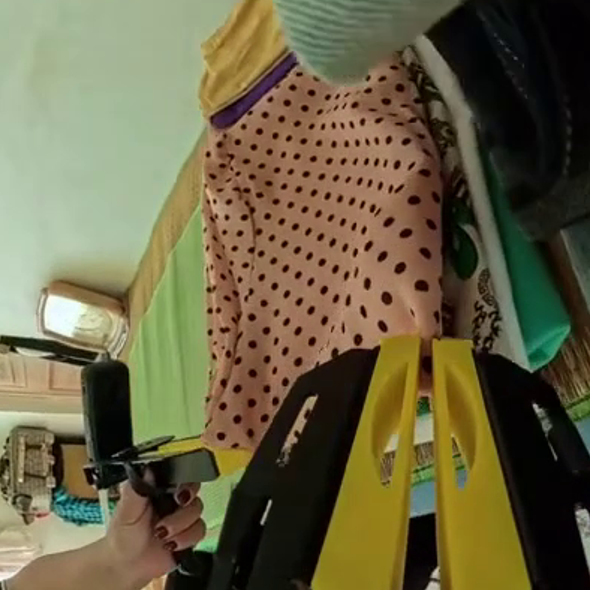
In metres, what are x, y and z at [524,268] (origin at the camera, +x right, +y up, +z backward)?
(0.129, 0.018, -0.215)

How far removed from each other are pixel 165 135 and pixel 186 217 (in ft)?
0.808

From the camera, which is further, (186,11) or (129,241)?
(129,241)

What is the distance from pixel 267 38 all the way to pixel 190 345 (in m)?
0.622

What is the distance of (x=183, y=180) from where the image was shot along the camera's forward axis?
3.935 feet

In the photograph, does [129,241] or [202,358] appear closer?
[202,358]

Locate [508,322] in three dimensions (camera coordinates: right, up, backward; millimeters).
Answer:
(109, -13, -198)

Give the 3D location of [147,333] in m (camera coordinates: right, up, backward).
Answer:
(-0.469, -0.108, -1.324)

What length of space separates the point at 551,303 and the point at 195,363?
79.3 cm

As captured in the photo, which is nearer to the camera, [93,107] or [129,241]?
[93,107]

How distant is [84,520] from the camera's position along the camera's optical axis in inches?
112.73

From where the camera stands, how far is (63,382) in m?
2.400

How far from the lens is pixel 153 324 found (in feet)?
4.139

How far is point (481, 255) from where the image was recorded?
22.3 centimetres

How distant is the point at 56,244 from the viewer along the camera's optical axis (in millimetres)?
1375

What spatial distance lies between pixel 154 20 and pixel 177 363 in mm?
778

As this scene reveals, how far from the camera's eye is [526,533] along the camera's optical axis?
0.055 metres

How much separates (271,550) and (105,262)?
5.271 ft

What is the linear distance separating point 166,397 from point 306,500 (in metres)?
1.076

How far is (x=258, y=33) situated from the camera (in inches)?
23.76

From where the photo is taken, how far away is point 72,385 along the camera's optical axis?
2470 mm
